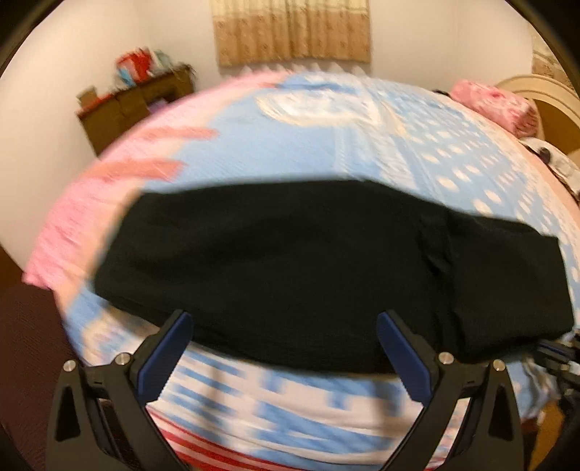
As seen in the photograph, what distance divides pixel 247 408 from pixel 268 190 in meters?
0.171

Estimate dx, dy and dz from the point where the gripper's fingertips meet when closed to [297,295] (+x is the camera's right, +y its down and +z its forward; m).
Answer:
(0.010, -0.003, 0.015)

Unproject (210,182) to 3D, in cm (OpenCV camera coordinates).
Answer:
(-8.6, -7.8, 24.4)

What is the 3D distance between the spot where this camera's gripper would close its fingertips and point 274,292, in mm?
18

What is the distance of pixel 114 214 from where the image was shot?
0.223 m

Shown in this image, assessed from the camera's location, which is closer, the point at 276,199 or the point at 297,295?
the point at 297,295

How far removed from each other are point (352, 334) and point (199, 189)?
0.178 meters

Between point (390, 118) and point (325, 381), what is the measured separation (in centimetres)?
50.0

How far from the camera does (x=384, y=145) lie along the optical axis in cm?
29.1

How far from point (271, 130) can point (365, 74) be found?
2106 mm

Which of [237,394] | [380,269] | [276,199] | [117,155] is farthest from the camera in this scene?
[117,155]

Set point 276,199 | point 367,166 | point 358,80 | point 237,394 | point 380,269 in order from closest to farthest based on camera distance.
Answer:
1. point 237,394
2. point 380,269
3. point 276,199
4. point 367,166
5. point 358,80

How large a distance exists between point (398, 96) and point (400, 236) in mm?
764

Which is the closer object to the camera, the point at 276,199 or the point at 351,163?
the point at 276,199

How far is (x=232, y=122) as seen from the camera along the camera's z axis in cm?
36.8

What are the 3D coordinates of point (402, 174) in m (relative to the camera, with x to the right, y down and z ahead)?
(0.147, -0.090, 0.234)

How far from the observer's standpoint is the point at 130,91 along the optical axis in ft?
3.483

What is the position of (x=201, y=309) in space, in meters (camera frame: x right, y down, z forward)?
(-0.055, 0.042, 0.139)

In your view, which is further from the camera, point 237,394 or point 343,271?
point 343,271

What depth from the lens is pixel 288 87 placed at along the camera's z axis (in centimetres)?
60.6

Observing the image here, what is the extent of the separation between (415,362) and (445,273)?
0.099m

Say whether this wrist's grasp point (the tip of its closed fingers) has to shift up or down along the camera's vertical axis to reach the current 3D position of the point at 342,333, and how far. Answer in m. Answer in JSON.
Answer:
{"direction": "down", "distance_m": 0.019}

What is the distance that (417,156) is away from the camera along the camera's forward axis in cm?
27.0

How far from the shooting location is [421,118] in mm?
403

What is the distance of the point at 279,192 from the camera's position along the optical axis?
0.608 ft

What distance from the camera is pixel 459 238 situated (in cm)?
14.0

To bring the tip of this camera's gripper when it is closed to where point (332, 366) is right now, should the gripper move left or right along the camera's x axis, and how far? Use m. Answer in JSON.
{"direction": "right", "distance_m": 0.032}
